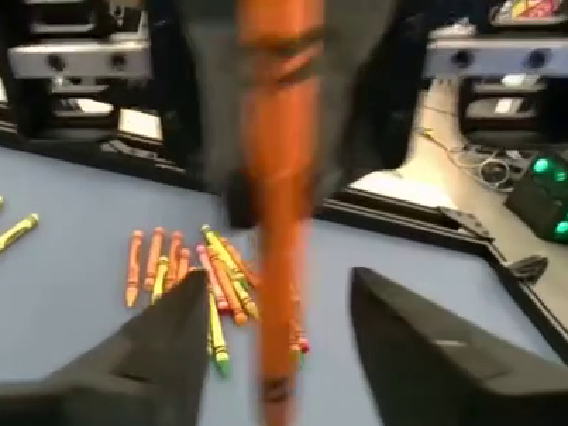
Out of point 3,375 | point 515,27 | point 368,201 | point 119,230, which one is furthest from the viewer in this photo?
point 368,201

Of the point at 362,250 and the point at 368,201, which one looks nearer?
the point at 362,250

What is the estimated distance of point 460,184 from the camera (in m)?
3.564

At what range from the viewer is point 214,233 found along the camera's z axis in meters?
0.449

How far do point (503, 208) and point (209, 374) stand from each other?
352.4 centimetres

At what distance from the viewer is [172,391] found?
0.230 ft

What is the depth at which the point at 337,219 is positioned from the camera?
564mm

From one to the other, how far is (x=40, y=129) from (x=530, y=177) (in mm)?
3722

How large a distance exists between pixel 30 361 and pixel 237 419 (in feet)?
0.447

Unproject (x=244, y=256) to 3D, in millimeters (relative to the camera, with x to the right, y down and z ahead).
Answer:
(-39, 41, 441)

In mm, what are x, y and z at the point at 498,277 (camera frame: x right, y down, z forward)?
(255, 77, 582)

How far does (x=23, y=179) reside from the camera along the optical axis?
16.54 inches

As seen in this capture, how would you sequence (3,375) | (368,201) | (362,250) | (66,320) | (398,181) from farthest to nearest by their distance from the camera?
(398,181), (368,201), (362,250), (66,320), (3,375)

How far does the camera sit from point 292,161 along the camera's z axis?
0.079 m

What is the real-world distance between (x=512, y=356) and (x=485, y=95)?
0.367 feet

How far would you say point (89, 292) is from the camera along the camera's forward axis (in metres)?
0.333

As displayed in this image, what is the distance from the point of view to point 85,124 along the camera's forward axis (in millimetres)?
153

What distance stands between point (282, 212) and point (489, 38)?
0.333 ft

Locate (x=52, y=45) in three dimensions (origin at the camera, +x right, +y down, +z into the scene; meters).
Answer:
(-0.073, -0.053, 0.137)

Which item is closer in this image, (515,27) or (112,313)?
(515,27)

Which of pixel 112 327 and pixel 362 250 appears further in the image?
pixel 362 250

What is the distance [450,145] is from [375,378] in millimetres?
4444

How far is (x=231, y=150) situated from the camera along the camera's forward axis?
0.322 ft
